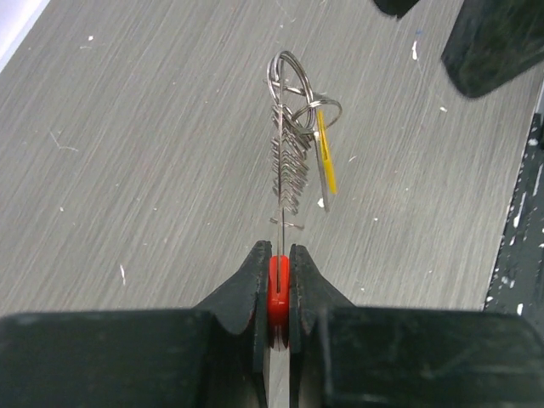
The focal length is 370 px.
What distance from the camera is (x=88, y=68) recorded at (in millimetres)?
528

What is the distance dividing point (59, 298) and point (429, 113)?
484 mm

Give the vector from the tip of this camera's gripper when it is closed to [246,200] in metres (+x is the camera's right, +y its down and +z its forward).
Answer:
(-0.032, -0.023, 0.281)

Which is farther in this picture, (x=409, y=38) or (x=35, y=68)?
(x=35, y=68)

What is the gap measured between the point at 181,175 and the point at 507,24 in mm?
417

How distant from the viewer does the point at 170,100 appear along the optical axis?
49.0 centimetres

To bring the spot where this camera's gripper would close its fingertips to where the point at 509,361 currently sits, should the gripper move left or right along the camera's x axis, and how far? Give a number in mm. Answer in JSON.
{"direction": "right", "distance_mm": 18}

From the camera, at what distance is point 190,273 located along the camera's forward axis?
0.41 meters

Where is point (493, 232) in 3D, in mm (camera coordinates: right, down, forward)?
(233, 30, 376)

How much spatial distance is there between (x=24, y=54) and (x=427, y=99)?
0.57m

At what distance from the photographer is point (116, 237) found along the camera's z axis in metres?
0.44

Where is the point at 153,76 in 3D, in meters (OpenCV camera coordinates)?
(-0.162, -0.175, 0.506)

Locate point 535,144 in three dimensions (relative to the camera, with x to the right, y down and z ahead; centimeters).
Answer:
(29.5, -6.7, 39.7)

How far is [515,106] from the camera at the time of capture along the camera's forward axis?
415 mm

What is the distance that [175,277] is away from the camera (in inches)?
16.35

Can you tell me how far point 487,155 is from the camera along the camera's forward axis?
0.40m

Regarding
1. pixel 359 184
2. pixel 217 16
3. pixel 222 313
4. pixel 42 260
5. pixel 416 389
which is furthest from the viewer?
pixel 217 16

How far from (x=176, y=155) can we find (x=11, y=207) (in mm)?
224

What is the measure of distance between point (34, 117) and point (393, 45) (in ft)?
1.62

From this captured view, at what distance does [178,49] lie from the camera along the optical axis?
1.688 ft

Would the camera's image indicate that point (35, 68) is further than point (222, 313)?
Yes

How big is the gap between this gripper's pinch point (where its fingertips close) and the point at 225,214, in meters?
0.28

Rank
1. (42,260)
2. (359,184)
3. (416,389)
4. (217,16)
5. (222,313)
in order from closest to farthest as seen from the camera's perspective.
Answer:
1. (416,389)
2. (222,313)
3. (359,184)
4. (42,260)
5. (217,16)

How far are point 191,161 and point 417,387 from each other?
1.465ft

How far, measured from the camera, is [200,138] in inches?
18.32

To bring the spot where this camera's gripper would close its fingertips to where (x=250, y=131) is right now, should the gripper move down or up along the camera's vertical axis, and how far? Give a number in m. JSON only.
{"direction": "up", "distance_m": 0.109}
